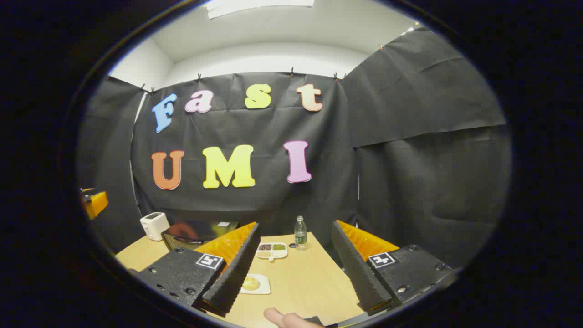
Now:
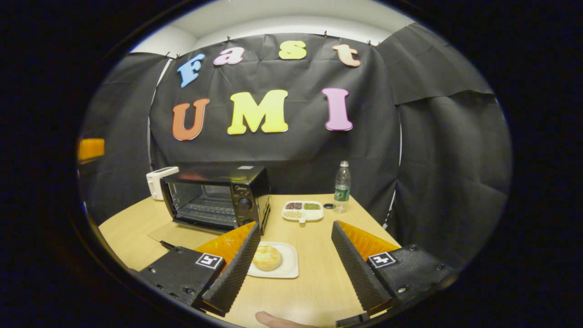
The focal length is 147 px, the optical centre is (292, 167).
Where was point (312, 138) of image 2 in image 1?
[276, 191]
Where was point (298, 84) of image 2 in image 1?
[263, 137]
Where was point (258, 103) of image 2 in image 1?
[227, 158]
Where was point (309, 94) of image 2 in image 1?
[272, 148]
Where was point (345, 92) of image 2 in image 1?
[305, 144]
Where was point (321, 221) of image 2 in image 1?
[286, 258]
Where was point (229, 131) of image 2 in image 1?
[205, 185]
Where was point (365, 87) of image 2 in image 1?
[326, 133]
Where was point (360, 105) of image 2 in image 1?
[319, 153]
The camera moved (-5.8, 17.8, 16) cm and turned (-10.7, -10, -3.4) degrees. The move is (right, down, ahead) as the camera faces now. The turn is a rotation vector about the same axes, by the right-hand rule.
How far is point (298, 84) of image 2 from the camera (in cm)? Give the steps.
Same point in image 1: (263, 137)
Lens distortion: too large to triangulate
Depth by eye ≈ 79.6 cm
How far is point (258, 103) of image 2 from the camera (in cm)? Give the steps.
Same point in image 1: (227, 158)
Lens distortion: too large to triangulate
Depth by eye ≈ 80.8 cm
